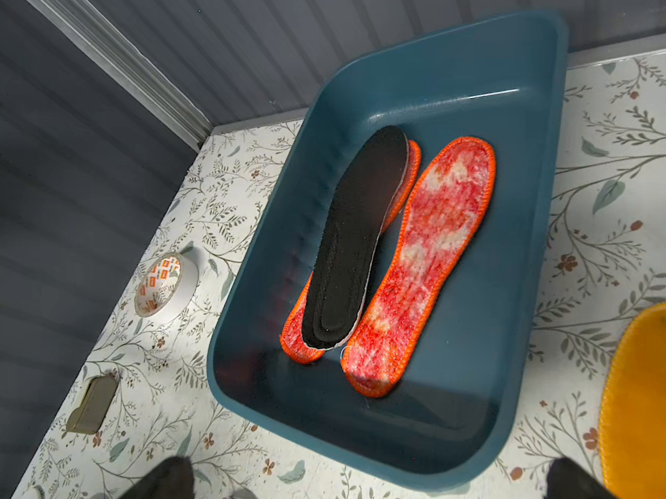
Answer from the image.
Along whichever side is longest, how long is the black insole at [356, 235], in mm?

It's 231 millimetres long.

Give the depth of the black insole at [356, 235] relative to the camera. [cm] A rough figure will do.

Close to 35 centimetres.

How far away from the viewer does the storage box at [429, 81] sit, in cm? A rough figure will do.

Approximately 37 centimetres.

